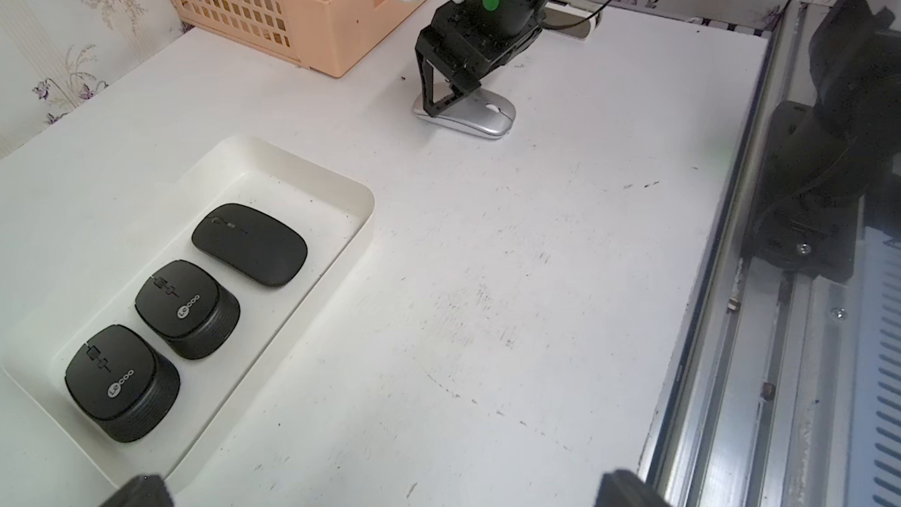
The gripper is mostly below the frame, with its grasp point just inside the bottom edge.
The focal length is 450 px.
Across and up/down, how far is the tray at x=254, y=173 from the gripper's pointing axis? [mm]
137 millimetres left, then 71 millimetres down.
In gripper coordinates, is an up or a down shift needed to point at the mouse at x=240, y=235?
Down.
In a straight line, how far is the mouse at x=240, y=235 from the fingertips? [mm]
About 336 millimetres.
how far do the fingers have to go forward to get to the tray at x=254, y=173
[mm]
About 391 millimetres.
